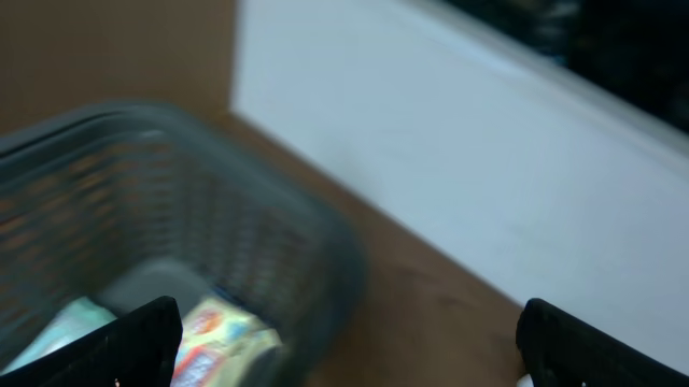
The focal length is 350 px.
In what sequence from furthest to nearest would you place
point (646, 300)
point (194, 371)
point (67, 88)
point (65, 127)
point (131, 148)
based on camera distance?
point (646, 300) → point (67, 88) → point (194, 371) → point (131, 148) → point (65, 127)

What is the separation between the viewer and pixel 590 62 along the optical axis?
0.475 m

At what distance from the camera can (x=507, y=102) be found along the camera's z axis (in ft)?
1.636

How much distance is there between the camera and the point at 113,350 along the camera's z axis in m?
0.071

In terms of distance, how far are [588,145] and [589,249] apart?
0.593ft

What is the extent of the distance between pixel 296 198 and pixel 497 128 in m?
0.350

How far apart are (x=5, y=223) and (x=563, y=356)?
1.318ft

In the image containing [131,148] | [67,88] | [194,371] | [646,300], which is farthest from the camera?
[646,300]

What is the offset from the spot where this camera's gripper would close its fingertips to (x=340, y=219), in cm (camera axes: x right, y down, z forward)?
(-0.5, -1.0, 23.5)

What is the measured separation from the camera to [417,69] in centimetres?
53.9

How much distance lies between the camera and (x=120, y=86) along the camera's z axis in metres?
0.532

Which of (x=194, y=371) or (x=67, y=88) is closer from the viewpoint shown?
(x=194, y=371)

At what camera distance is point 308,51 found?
618 millimetres

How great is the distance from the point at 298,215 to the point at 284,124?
449 mm

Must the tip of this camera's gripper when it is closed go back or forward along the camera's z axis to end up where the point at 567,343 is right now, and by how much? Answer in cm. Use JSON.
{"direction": "back", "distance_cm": 1.9}

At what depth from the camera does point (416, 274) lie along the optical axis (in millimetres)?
658

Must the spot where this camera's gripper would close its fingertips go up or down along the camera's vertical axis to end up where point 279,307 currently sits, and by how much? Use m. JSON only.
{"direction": "down", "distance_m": 0.108}

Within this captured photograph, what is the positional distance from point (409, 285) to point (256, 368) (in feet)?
1.039

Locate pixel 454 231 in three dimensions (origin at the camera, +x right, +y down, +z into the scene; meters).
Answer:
(0.205, 0.071, 0.665)

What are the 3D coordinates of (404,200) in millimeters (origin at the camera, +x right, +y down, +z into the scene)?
(112, 12, 688)

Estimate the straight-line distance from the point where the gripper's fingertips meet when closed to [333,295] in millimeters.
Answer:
195

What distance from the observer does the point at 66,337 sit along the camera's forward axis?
380 millimetres

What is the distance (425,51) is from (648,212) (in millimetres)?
386

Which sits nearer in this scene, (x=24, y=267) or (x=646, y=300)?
(x=24, y=267)

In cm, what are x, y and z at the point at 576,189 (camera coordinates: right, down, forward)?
(33.9, -0.7, 51.2)

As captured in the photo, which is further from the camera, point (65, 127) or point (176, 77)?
point (176, 77)

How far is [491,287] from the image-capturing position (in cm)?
68.9
